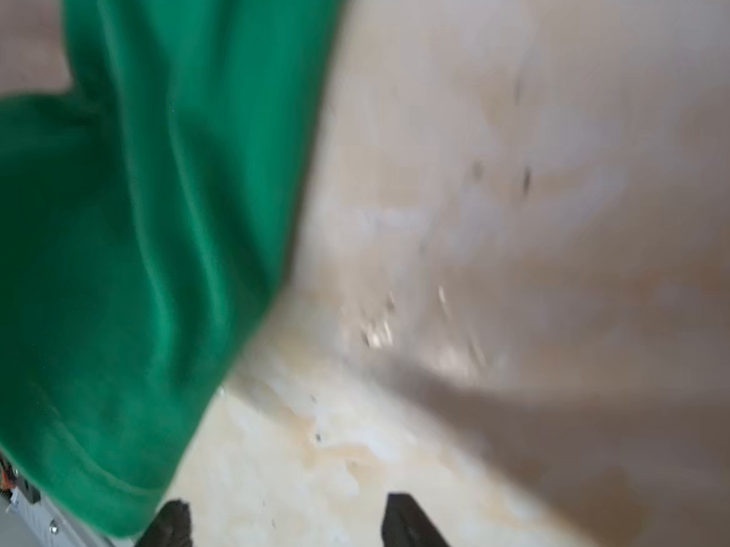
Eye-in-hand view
In this image, the depth of the spot at x=453, y=135 is roughly 0.102 m.
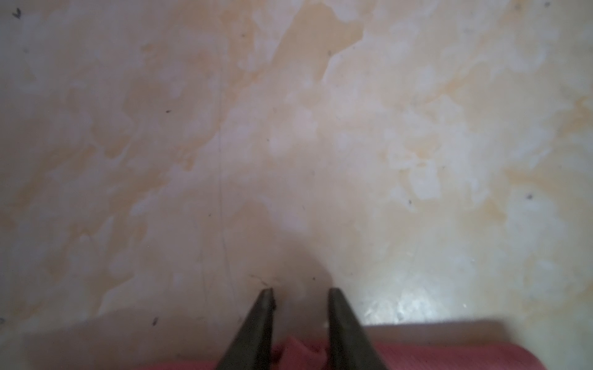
In this image, the depth of the spot at x=167, y=141 is roughly 0.098 m.
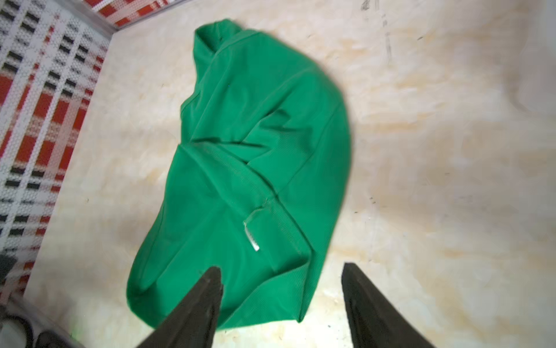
In this image, the depth of the spot at x=491, y=194 is roughly 0.183 m.
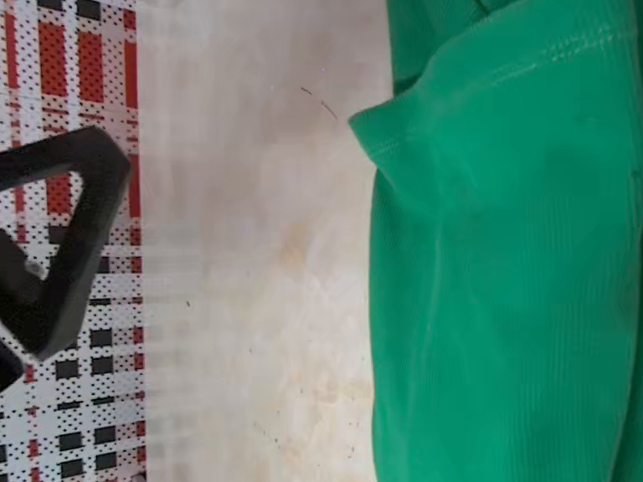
In this image, the depth of the spot at x=29, y=324 is roughly 0.225 m.
